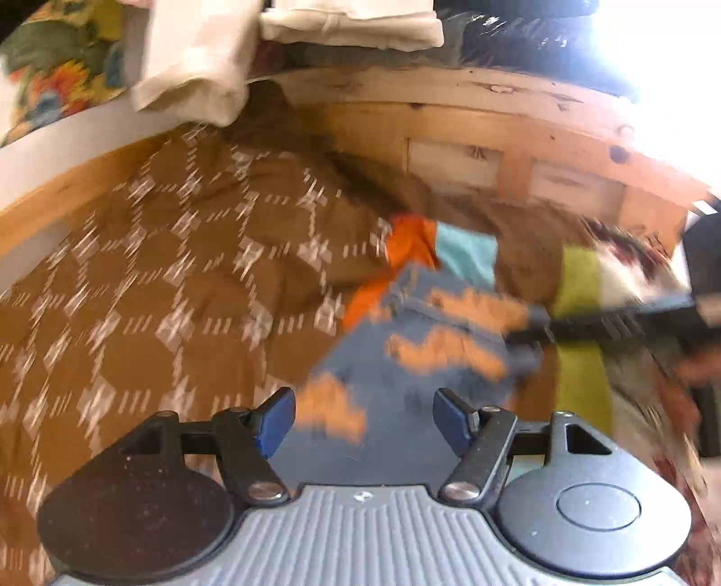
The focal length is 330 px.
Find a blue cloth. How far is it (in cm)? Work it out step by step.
Pixel: (464, 253)
Edges: (435, 248), (494, 264)
Size in the image = sqrt((494 - 435)^2 + (264 - 248)^2) = 61 px
Real size: about 5.8 cm
Distance from the camera = focal length * real size / size in the image = 330 * 5.8 / 61 = 31.4 cm
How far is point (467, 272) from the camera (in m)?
0.296
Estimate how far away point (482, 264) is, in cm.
29.4
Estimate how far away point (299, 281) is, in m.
0.297
